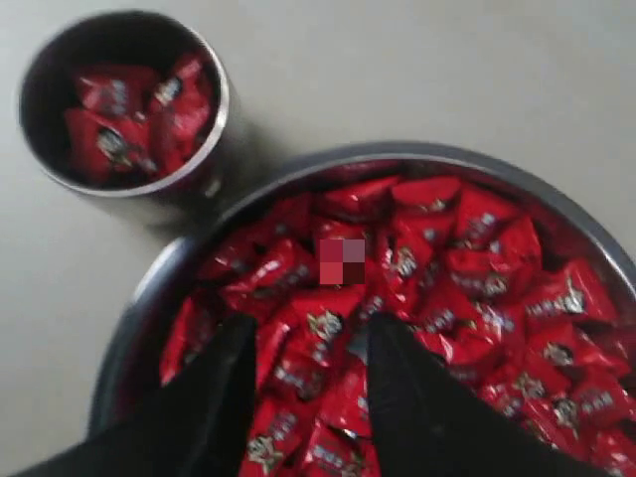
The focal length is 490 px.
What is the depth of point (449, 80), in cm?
25.0
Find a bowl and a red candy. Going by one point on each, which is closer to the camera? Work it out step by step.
Bowl: at (129, 37), depth: about 17.4 cm
Red candy: at (570, 293), depth: about 21.6 cm
Comparison: 17.4 < 21.6
Answer: bowl
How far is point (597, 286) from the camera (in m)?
0.214
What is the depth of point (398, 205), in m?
0.209
